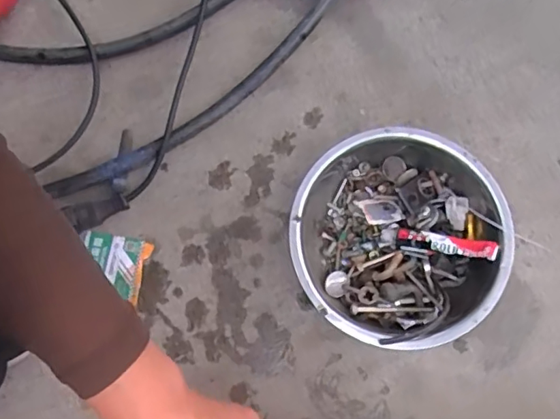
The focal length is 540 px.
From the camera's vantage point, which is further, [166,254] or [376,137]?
[166,254]

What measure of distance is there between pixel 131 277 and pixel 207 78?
0.710ft

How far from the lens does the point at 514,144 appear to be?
0.555 m

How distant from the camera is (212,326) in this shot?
1.695ft

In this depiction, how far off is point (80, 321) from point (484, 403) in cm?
37.5

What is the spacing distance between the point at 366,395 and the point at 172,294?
0.208 meters

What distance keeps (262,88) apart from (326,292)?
21.8 cm

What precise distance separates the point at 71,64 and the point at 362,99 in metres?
0.303

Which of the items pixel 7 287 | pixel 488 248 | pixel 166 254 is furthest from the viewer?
pixel 166 254

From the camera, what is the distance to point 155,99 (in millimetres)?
556

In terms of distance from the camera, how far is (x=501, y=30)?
57.7 centimetres

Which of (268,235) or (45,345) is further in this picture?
(268,235)

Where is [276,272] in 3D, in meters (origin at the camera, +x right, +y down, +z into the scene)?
(-0.004, 0.061, 0.526)

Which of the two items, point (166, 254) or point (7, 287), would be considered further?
point (166, 254)

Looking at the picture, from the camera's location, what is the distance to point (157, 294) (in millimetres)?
522

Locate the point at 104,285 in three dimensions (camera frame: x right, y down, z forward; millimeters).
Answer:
(-111, 48, 343)

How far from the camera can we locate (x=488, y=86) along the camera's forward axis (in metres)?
0.565

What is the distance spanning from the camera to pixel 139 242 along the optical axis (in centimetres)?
52.9

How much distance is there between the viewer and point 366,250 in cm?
50.5

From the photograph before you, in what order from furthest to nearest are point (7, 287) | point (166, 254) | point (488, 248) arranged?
point (166, 254), point (488, 248), point (7, 287)

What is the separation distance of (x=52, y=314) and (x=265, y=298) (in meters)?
0.231

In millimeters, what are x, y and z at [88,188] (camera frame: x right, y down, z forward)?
(-187, -20, 528)

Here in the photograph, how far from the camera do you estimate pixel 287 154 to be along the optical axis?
1.806 feet
